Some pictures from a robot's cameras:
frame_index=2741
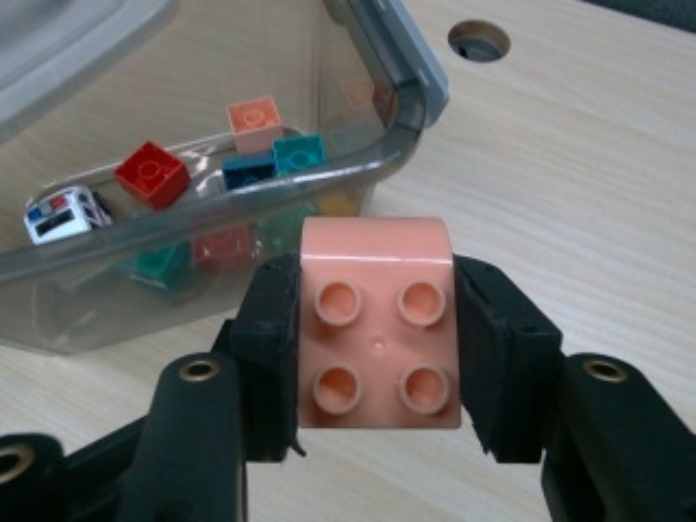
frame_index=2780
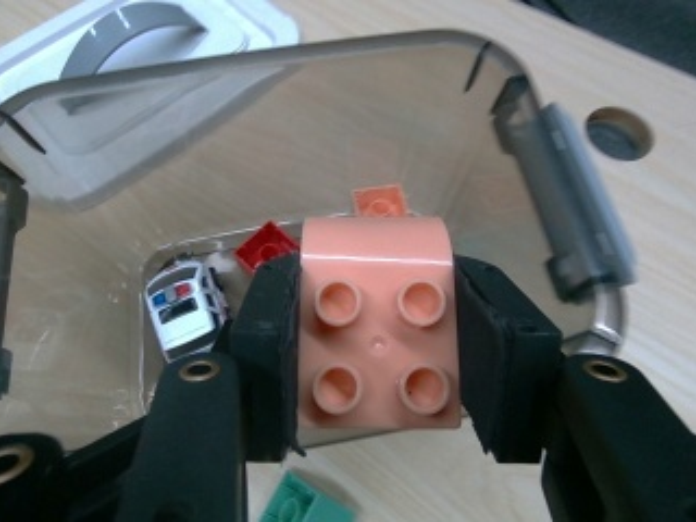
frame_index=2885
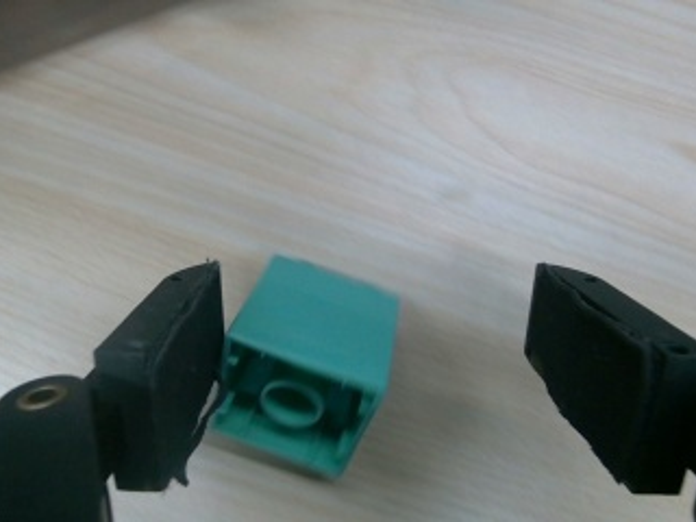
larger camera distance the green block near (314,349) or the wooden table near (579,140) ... The wooden table
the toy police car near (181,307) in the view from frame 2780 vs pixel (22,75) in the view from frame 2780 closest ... The toy police car near (181,307) in the view from frame 2780
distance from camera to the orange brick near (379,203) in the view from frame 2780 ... 30 centimeters
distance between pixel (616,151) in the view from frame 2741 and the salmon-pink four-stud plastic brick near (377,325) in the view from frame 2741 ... 31 centimeters
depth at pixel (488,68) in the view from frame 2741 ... 37 centimeters
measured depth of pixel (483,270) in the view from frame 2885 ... 13 centimeters
